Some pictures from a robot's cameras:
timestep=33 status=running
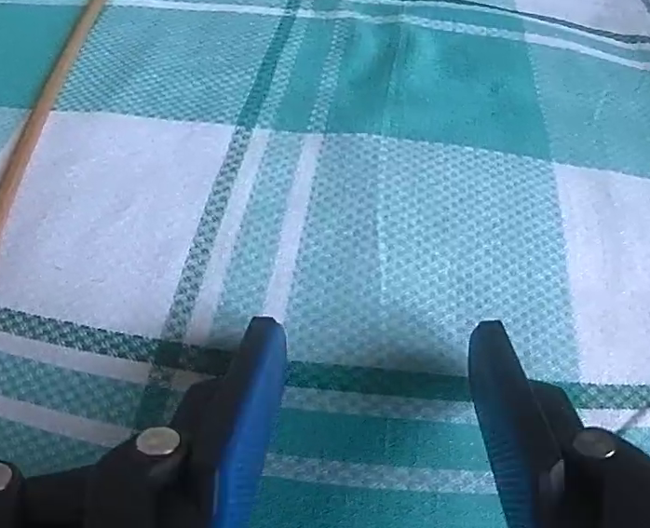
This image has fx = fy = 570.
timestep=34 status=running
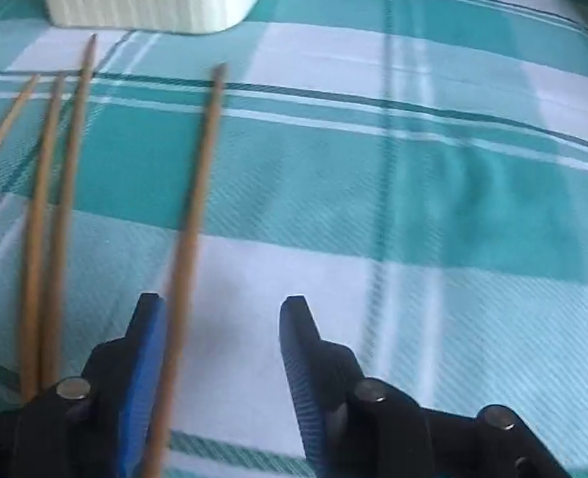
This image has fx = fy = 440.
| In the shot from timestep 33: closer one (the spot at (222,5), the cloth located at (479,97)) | the cloth located at (479,97) |
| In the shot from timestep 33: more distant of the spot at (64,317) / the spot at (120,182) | the spot at (120,182) |
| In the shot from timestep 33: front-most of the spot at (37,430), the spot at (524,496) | the spot at (524,496) |
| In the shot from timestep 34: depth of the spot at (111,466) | 0.066 metres |
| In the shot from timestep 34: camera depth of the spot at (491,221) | 0.179 metres |
